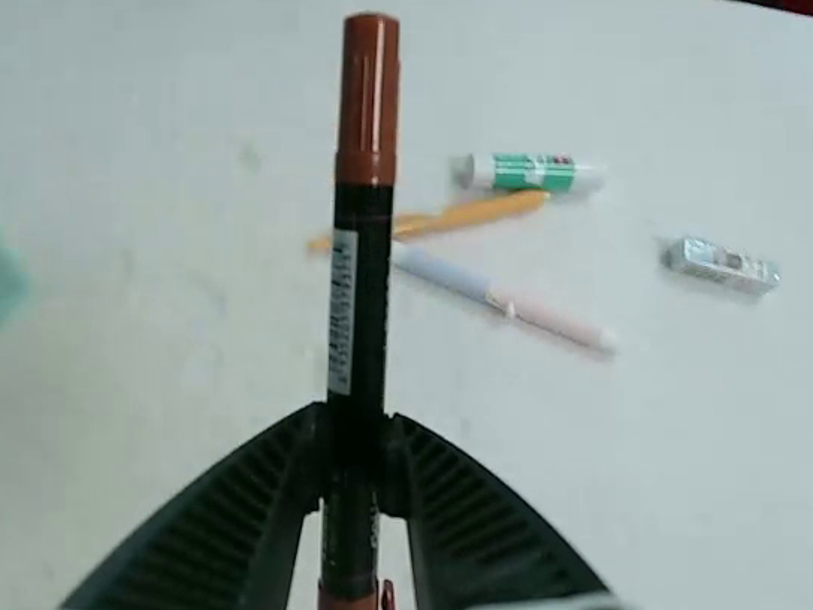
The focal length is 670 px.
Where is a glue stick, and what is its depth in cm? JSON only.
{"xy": [528, 171], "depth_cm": 38.4}
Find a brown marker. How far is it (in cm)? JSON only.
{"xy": [363, 186], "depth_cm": 10.9}
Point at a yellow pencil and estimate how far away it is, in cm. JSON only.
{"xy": [453, 220], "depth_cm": 37.7}
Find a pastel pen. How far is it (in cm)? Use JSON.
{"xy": [504, 299], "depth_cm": 36.4}
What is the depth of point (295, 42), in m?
0.408
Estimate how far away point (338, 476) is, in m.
0.119
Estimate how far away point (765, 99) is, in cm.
45.4
